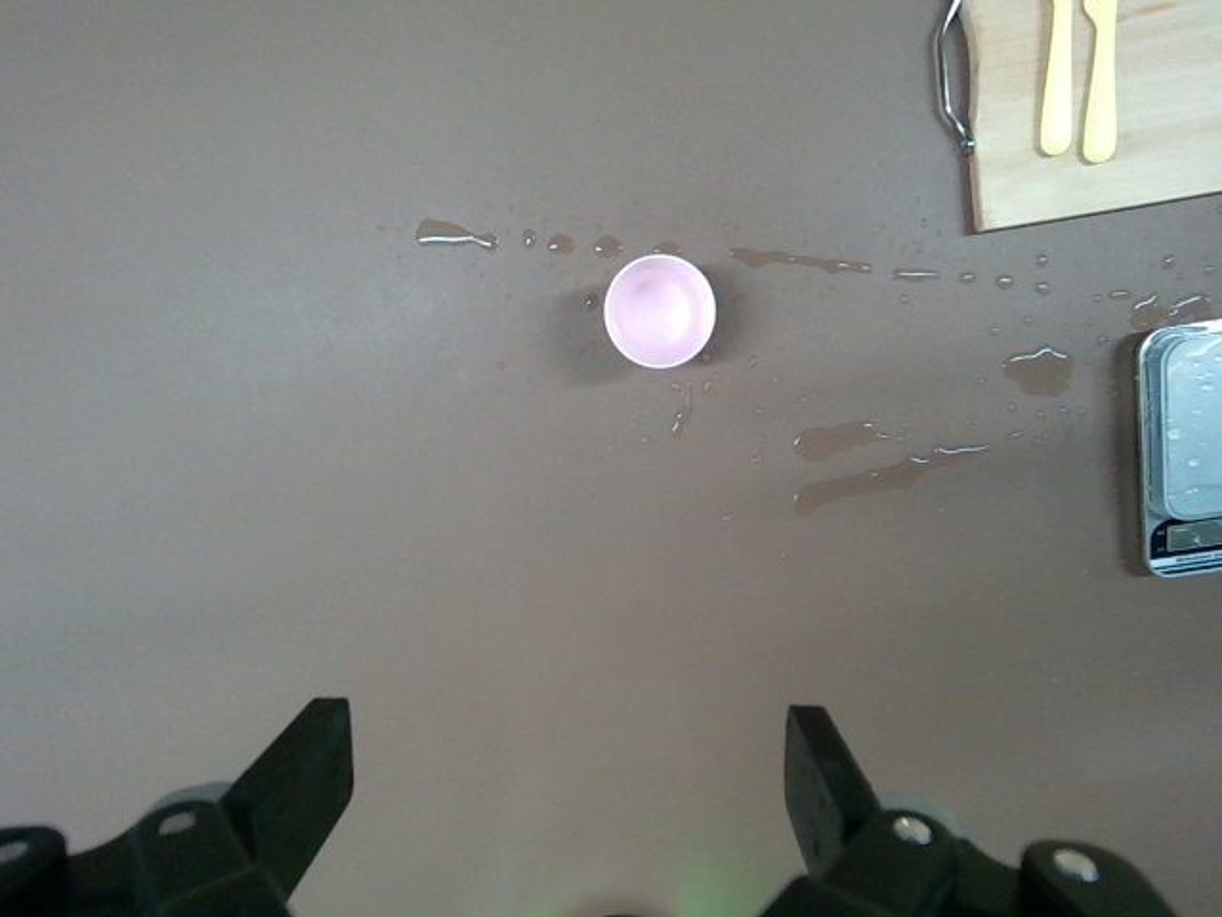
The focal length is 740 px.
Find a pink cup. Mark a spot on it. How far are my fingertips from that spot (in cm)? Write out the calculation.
Where the fingertips would meet: at (570, 746), depth ≈ 16.4 cm
Pink cup: at (659, 306), depth ≈ 52.1 cm
Forward = object depth − fingertip depth = 52.1 − 16.4 = 35.7 cm
Right of the fingertips ≈ 4.0 cm
Down from the fingertips ≈ -17.5 cm
Distance = √(forward² + right² + down²) = √(35.7² + 4.0² + (-17.5)²) = 40.0 cm
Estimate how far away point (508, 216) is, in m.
0.578
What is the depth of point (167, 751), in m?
0.667
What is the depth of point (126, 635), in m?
0.647
